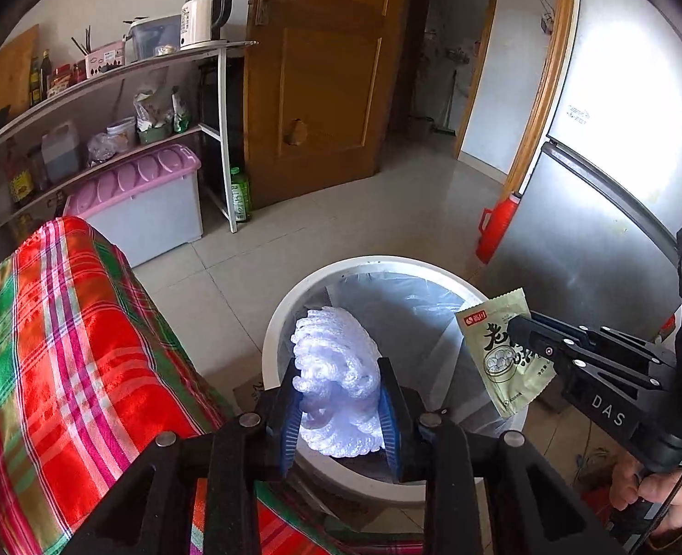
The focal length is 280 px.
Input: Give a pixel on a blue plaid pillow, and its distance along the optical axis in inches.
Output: Not in frame.
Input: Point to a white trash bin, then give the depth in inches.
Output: (x=300, y=293), 10 in
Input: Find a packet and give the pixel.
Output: (x=505, y=353)
